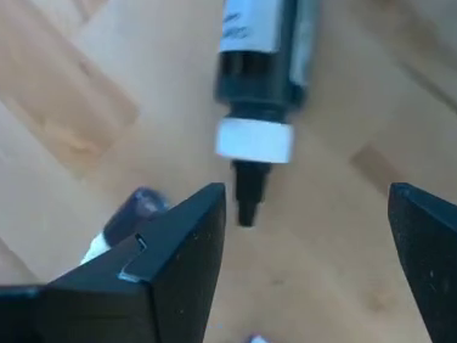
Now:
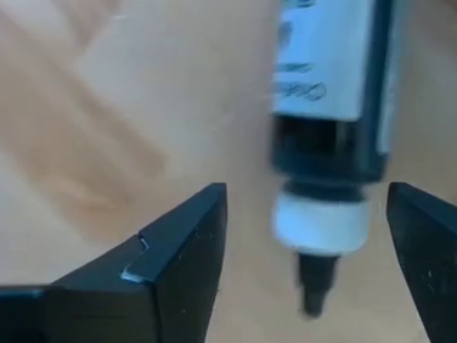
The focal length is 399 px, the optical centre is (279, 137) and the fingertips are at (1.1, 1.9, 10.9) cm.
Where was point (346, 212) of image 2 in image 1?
[270, 128]
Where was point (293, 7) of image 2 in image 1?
out of view
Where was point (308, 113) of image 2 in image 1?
[237, 48]
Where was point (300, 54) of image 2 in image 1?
[234, 7]
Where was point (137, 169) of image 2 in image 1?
[117, 119]
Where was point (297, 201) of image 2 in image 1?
[232, 119]
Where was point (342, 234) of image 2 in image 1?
[268, 146]
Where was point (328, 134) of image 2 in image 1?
[252, 63]
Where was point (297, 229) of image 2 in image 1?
[233, 142]
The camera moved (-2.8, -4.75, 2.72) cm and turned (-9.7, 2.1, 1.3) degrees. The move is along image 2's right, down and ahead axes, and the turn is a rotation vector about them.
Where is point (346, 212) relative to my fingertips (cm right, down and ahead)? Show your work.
Match in image 1: (270, 128)
Lens distortion: small
Corrected for the turn = (270, 128) rotated by (9.7, -2.1, -1.3) degrees = (254, 60)
Disparity in y = 60 - 212 = -152 px
Pixels from centre = 60 - 137 = -77 px
Depth = (focal length * move down - pixels from centre * move ahead) / disparity = (399 * (-4.75) - (-77) * 2.72) / (-152) = (-1895.25 - (-209.44)) / (-152) = -1685.81 / (-152) = 11.1 cm
Right of the camera = (x - centre x) * depth / focal length = (346 - 279) * 11.1 / 399 = 1.9 cm
Down from the camera = (y - centre y) * depth / focal length = (212 - 137) * 11.1 / 399 = 2.1 cm
From the fingertips = (right, down, depth) - fingertips = (1.9, 2.1, 11.1) - (1.1, 1.9, 10.9) = (0.8, 0.2, 0.2) cm
Between the fingers? yes
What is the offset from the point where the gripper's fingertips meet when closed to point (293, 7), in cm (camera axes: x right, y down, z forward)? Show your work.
Match in image 1: out of view, so can't triangulate
Depth by eye: about 10.6 cm
Right of the camera = (x - centre x) * depth / focal length = (293 - 279) * 10.6 / 399 = 0.4 cm
Down from the camera = (y - centre y) * depth / focal length = (7 - 137) * 10.6 / 399 = -3.5 cm
From the fingertips = (right, down, depth) - fingertips = (0.4, -3.5, 10.6) - (1.1, 1.9, 10.9) = (-0.7, -5.4, -0.3) cm
Between the fingers? no
